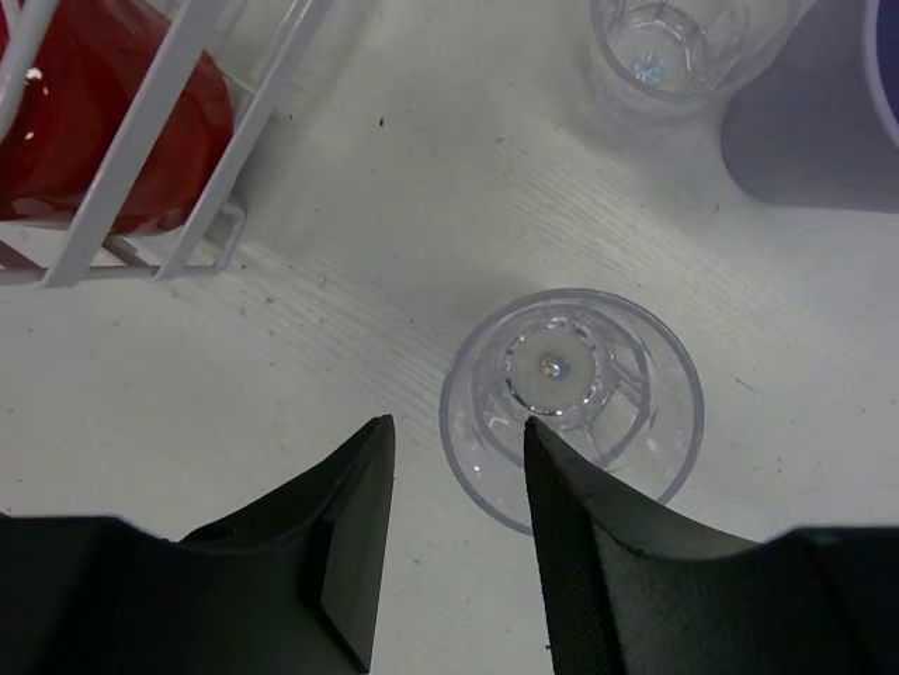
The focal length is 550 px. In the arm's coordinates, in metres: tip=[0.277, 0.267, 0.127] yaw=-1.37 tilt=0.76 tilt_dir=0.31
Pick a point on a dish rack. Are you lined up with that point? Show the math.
Dish rack: at (86, 249)
Going straight down, the gripper lands at: (484, 352)
Offset right in the image: about -0.119 m
Offset up in the image: about 0.045 m
Image right, in the arm's axes = (cos(yaw), sin(yaw)) = (cos(-1.37), sin(-1.37)) = (0.199, -0.980)
Image up, in the arm's axes = (-sin(yaw), cos(yaw)) = (0.980, 0.199)
Move = offset right * image right + offset up * image up = -0.119 * (0.199, -0.980) + 0.045 * (0.980, 0.199) = (0.020, 0.126) m
Goal = tip + move = (0.277, 0.267) + (0.020, 0.126) = (0.297, 0.393) m
Distance to move = sqrt(0.020^2 + 0.126^2) = 0.128 m
Lined up (within 0.02 m)? 0.128 >= 0.02, so no
